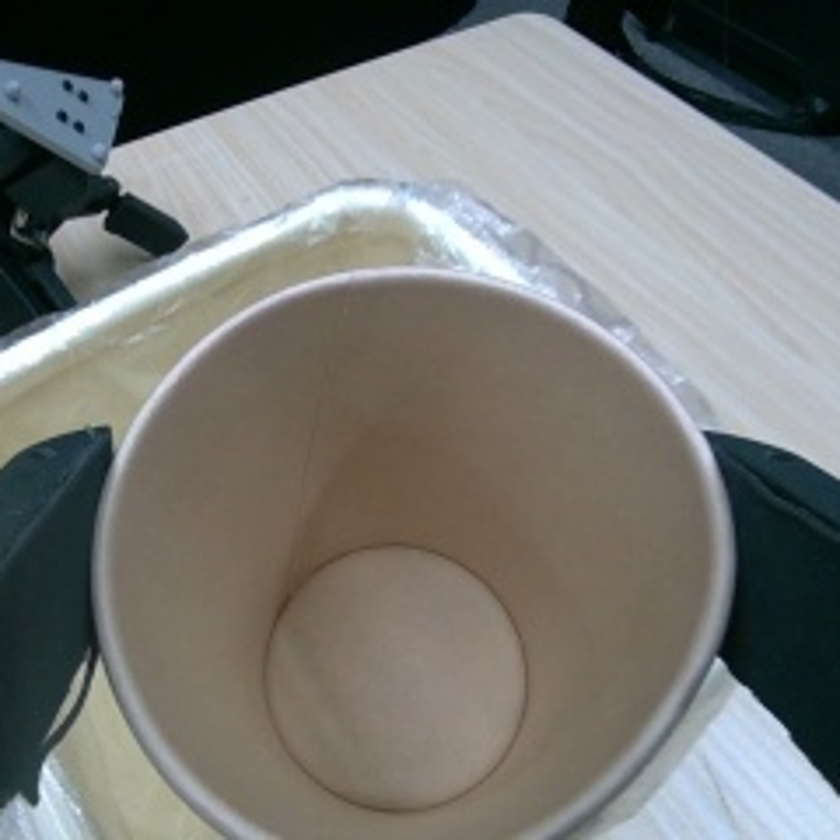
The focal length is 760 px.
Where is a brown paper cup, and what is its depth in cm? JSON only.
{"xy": [414, 537], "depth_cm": 16.1}
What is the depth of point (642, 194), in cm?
45.0
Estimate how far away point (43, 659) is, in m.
0.07
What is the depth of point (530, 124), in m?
0.49
